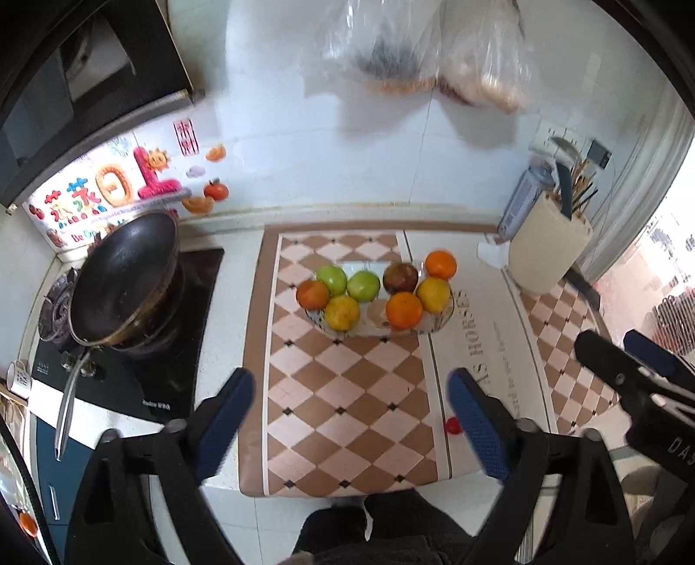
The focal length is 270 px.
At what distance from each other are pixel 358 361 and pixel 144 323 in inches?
14.67

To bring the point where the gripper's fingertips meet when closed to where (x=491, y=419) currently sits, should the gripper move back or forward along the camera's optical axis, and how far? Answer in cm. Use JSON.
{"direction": "back", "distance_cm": 5.7}

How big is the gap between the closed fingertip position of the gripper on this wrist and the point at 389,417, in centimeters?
30.8

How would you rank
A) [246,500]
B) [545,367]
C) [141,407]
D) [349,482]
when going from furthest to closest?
1. [246,500]
2. [545,367]
3. [141,407]
4. [349,482]

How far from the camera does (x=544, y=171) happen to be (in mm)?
434

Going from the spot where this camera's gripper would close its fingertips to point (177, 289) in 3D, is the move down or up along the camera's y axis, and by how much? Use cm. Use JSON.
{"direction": "up", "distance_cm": 4.4}

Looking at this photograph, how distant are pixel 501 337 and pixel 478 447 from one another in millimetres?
468

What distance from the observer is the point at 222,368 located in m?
0.418

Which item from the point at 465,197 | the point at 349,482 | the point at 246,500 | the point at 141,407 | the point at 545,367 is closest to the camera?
the point at 349,482

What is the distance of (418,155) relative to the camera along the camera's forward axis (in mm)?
486

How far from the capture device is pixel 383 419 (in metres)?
0.385

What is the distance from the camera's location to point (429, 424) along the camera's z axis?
1.242 feet

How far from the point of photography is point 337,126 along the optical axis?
0.424 metres

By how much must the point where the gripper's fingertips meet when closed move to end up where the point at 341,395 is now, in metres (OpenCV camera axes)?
(-0.012, 0.127, 0.275)

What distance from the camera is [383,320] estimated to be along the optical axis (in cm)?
47.2

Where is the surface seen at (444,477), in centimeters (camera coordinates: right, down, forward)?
(15.0, 28.7, 32.7)

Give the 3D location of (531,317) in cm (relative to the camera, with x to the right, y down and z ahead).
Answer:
(40.6, 5.0, 49.1)

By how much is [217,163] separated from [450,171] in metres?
0.503

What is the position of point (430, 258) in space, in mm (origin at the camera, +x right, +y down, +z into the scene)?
(151, -66, 475)

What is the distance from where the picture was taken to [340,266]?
0.518m

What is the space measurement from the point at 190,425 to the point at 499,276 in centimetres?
63.3

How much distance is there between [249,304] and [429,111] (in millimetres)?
510

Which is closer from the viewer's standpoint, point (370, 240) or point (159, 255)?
point (159, 255)

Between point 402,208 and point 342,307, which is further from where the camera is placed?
point 402,208

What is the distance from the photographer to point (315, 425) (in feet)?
1.236

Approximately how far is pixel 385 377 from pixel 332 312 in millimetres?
138
